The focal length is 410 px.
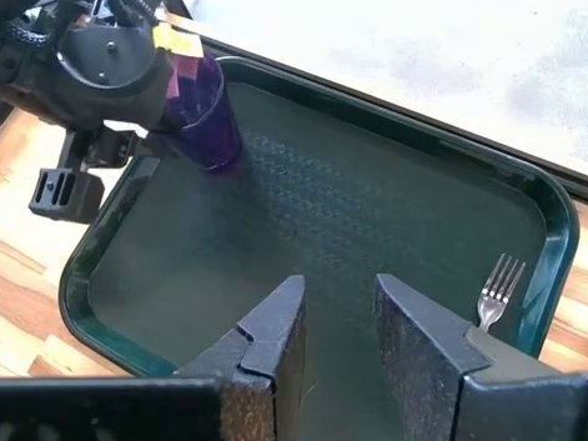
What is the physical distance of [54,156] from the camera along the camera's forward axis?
504 millimetres

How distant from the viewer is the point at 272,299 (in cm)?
8.8

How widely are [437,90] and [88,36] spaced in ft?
4.42

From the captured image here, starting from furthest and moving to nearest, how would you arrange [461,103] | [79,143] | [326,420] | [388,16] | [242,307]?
[388,16] → [461,103] → [242,307] → [326,420] → [79,143]

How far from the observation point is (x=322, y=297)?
40.7 cm

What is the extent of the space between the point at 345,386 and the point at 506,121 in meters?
1.25

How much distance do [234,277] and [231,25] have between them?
1.46m

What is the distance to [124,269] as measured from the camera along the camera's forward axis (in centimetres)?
44.5

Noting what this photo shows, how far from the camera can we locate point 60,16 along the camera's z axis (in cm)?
25.4

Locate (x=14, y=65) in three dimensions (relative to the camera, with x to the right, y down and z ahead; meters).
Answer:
(-0.164, -0.091, 0.240)

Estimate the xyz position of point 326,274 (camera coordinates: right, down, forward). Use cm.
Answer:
(3.3, 5.5, 41.3)

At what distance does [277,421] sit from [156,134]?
13.52 inches

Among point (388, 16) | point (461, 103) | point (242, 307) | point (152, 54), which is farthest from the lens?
point (388, 16)

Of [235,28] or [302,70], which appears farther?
[235,28]

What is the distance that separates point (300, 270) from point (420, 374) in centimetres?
34.4

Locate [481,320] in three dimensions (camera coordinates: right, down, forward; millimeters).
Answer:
(178, 95, 377)

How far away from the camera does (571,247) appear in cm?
36.7

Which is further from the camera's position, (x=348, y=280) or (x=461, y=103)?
(x=461, y=103)

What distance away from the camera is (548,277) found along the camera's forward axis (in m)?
0.37

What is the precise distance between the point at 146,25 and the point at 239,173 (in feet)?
0.70

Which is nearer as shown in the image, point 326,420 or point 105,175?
point 326,420

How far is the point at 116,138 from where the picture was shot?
0.989 ft

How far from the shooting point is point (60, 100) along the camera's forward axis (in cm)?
26.5
